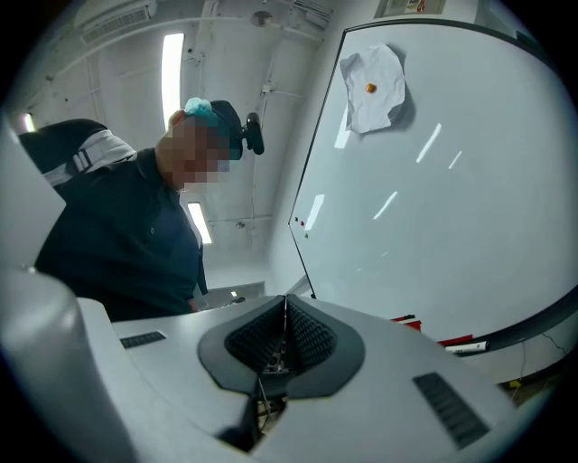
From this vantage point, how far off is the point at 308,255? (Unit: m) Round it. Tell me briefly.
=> The z-distance from the camera to the point at 308,255 is 0.84 m.
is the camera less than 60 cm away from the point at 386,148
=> Yes.
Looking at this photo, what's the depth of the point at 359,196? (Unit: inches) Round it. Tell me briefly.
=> Looking through the camera, the point at 359,196 is about 17 in away.
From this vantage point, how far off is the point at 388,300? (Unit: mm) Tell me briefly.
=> Relative to the camera, the point at 388,300 sits at a depth of 334 mm.
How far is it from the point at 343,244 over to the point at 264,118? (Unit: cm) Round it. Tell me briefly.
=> A string stretched from the point at 343,244 to the point at 264,118 would measure 191 cm.
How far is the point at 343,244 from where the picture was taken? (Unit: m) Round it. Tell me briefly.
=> The distance between the lens and the point at 343,244 is 0.53 m.
